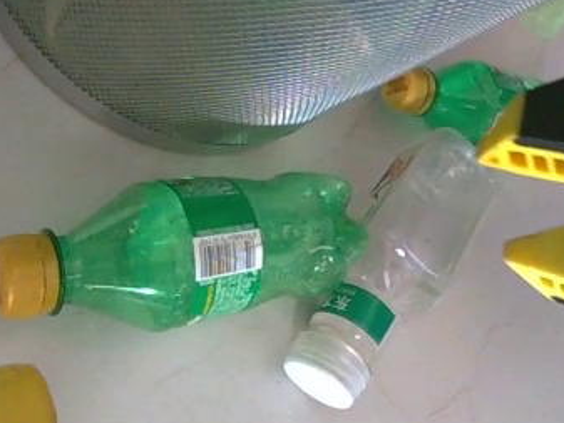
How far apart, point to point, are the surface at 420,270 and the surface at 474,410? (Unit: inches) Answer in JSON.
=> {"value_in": 5}
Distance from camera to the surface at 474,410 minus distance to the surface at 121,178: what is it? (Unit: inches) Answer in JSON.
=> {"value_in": 3}
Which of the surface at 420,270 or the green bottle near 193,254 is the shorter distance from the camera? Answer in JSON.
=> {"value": "green bottle near 193,254"}
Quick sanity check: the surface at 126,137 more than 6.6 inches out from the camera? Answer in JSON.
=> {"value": true}
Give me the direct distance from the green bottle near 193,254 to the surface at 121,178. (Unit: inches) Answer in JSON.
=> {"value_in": 3}
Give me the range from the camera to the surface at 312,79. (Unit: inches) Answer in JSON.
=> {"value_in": 10}
